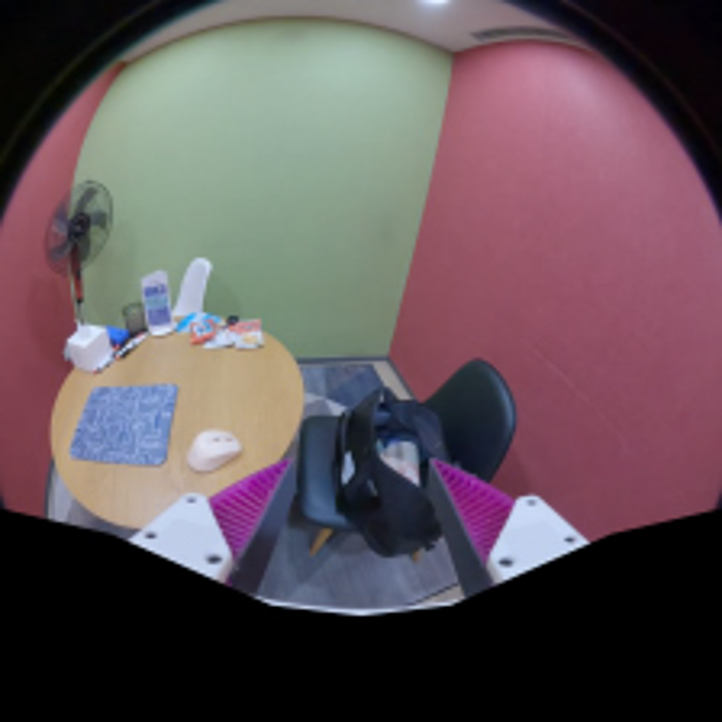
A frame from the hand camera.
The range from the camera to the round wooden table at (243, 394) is 63.4 centimetres.
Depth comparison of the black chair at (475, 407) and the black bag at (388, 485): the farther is the black chair.
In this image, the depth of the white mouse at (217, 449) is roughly 44.4 centimetres.
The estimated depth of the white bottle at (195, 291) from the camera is 114.1 centimetres.
